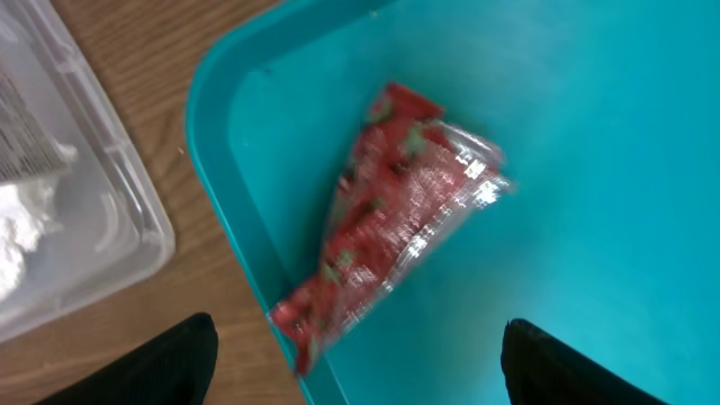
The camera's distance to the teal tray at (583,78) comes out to 15.2 centimetres.
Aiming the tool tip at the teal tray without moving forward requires 9.3 centimetres right and 5.3 centimetres up.
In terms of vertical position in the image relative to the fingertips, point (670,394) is further down.
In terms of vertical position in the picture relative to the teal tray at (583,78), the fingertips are further down.
